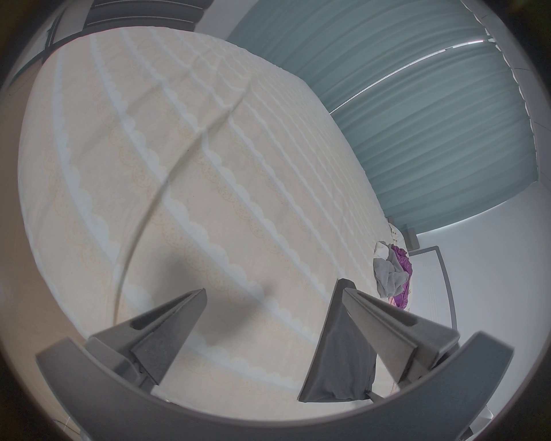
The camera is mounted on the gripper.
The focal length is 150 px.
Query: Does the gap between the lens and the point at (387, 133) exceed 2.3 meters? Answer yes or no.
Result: no
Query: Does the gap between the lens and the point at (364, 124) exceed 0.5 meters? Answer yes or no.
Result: yes
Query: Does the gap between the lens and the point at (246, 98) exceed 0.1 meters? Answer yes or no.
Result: yes
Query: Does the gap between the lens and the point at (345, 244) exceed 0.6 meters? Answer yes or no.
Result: no
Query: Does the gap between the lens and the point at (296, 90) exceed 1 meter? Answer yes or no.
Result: no
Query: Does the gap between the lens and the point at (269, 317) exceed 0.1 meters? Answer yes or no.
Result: yes
